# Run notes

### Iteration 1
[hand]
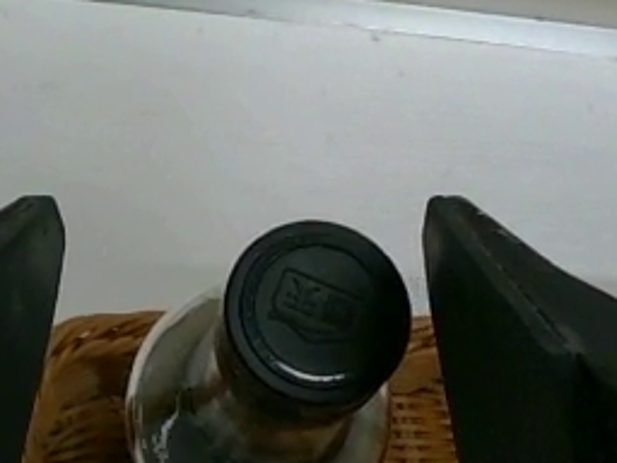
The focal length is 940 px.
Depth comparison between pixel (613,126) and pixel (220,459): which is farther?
Pixel (613,126) is further.
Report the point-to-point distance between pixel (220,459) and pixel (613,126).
0.347 metres or so.
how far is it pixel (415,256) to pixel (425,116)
I'd say 0.076 metres.
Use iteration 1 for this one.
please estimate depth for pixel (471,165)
Around 0.469 metres.
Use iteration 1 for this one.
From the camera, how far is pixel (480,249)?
Roughly 0.118 metres from the viewpoint.

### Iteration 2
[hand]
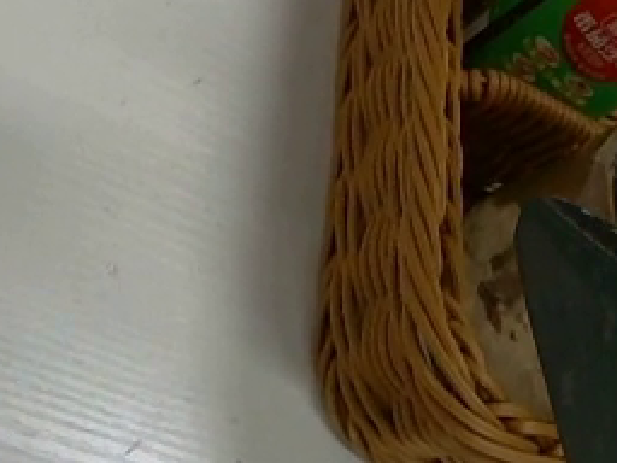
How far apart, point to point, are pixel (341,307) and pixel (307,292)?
It comes to 0.017 metres.
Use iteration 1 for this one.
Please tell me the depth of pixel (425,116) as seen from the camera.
That's 0.476 metres.
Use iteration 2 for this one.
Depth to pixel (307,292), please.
Roughly 0.281 metres from the viewpoint.
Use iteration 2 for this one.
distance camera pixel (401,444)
Pixel (401,444) sits about 0.251 metres away.
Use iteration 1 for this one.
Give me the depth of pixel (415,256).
Estimated at 0.446 metres.
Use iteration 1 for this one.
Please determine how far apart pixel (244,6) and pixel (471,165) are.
About 0.145 metres apart.
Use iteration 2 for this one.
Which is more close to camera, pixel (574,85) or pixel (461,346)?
Pixel (461,346) is closer.
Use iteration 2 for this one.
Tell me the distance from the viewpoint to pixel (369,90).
Roughly 0.290 metres.
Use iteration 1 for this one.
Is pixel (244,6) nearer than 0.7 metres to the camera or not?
yes
